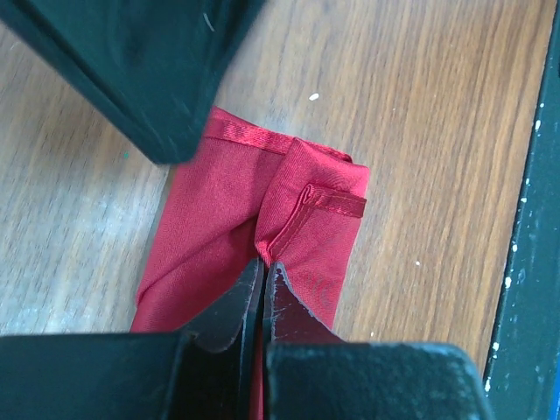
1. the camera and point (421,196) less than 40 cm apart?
yep
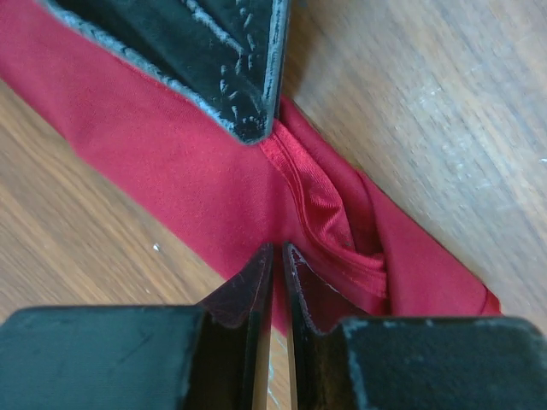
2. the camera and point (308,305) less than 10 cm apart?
yep
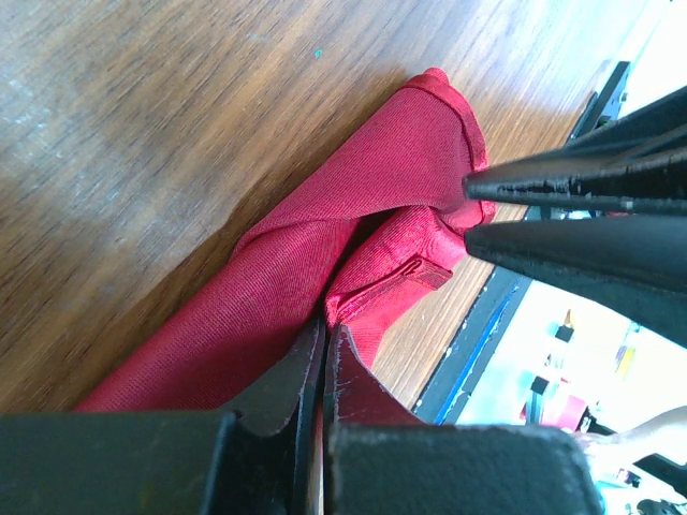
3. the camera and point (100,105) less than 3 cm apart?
nope
